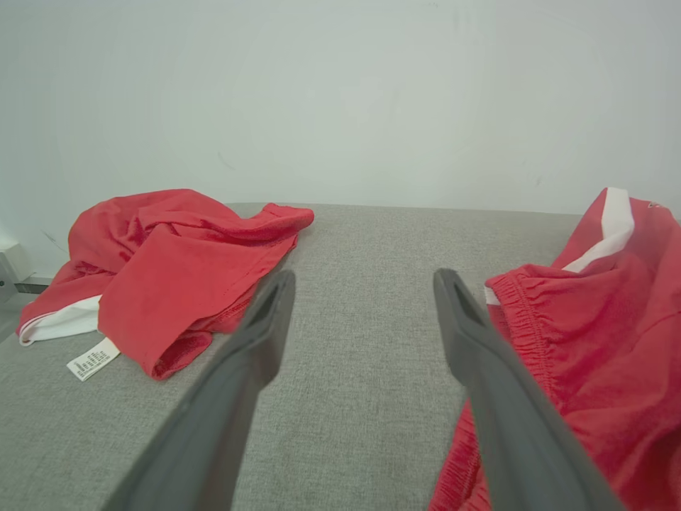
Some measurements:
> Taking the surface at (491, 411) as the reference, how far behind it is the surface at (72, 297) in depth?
24.6 cm.
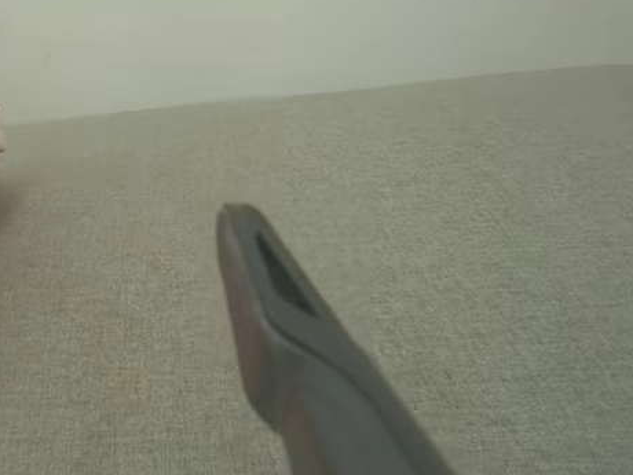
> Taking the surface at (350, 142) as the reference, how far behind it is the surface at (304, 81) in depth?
23.6 cm.
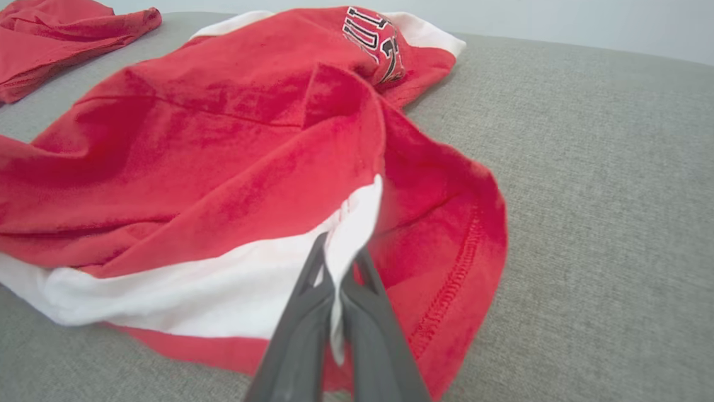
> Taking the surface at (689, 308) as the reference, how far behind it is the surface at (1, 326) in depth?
4.7 cm.
